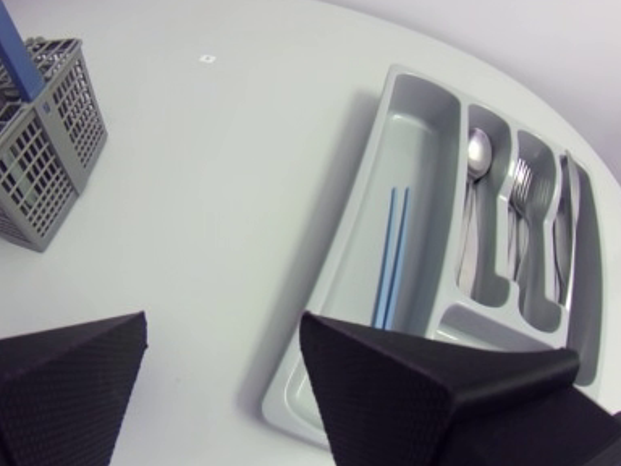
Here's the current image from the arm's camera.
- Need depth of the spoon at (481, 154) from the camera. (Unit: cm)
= 36.9
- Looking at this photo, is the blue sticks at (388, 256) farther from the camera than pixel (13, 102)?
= Yes.
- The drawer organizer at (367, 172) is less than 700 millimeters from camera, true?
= Yes.
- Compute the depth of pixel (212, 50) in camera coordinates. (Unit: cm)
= 42.5
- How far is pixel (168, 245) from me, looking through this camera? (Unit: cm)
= 27.8
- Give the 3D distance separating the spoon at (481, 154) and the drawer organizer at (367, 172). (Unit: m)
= 0.174
